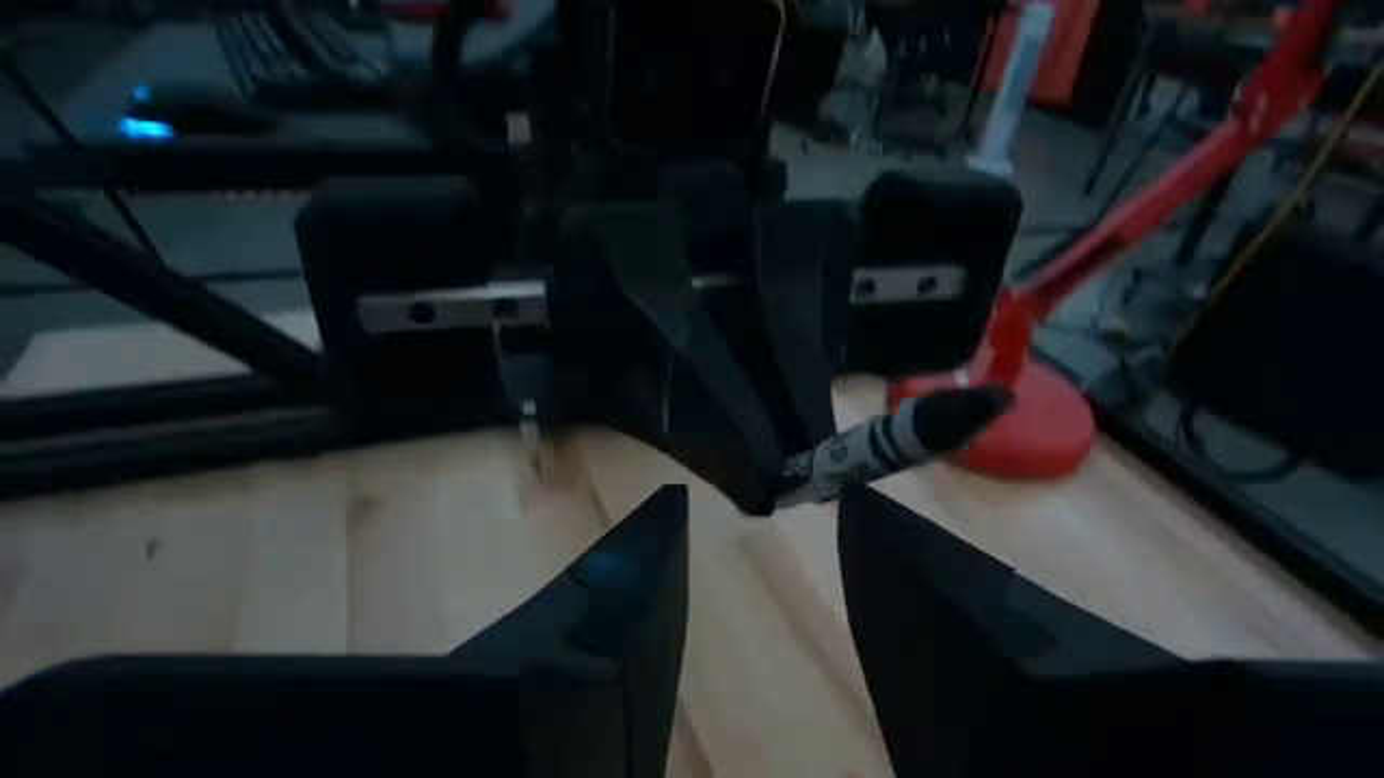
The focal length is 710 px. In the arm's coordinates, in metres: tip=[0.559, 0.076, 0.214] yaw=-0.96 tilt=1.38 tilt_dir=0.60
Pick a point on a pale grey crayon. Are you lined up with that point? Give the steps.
Pale grey crayon: pixel (892, 439)
Going straight down, the gripper lands: below the picture
Gap right in the picture ≈ 0.013 m
Gap up in the picture ≈ -0.006 m (measured parallel to the ground, though from here the point appears above the landing spot)
Picture right, in the arm's axes = (cos(yaw), sin(yaw)) = (cos(-0.96), sin(-0.96)) = (0.574, -0.819)
Picture up, in the arm's axes = (-sin(yaw), cos(yaw)) = (0.819, 0.574)
Move = gap right × picture right + gap up × picture up = 0.013 × (0.574, -0.819) + (-0.006) × (0.819, 0.574) = (0.003, -0.014) m
Target = tip + move = (0.559, 0.076) + (0.003, -0.014) = (0.562, 0.062) m
Length of the move = √(0.003² + (-0.014)²) = 0.014 m
Lined up (within 0.02 m)? 0.014 < 0.02, so yes
